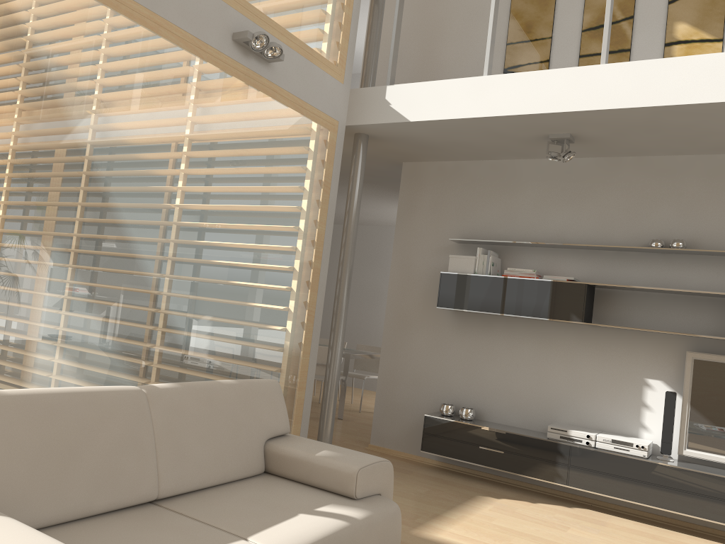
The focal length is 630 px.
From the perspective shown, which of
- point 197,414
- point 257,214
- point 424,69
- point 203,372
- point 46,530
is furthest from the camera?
point 424,69

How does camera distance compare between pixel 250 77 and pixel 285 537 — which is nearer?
pixel 285 537

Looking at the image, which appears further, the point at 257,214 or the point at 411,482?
the point at 411,482

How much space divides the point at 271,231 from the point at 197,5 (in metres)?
1.48

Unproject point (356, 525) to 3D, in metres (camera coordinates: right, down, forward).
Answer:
(-0.02, 1.00, 2.49)

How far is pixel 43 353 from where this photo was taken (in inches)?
117

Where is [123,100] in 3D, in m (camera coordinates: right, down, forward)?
(-1.24, -0.89, 3.25)

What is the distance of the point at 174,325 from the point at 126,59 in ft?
4.81

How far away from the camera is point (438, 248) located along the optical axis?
5677 millimetres

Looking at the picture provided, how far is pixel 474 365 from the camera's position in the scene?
5376 millimetres

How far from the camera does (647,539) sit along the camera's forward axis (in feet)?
13.4

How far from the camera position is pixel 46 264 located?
2.95m

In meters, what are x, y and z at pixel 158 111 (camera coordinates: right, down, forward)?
(-1.12, -0.88, 3.44)

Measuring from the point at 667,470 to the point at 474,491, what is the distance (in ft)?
4.45

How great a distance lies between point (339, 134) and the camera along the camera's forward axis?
195 inches

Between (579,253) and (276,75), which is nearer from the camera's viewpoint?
(276,75)

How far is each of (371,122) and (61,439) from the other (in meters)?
3.44

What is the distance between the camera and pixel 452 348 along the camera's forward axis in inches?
216

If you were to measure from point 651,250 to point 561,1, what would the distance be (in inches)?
90.6

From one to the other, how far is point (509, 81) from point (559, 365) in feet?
7.35

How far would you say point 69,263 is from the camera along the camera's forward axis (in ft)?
10.0

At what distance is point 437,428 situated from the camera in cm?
516

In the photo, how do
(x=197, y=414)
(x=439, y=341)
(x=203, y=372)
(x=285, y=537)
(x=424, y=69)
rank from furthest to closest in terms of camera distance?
1. (x=424, y=69)
2. (x=439, y=341)
3. (x=203, y=372)
4. (x=197, y=414)
5. (x=285, y=537)
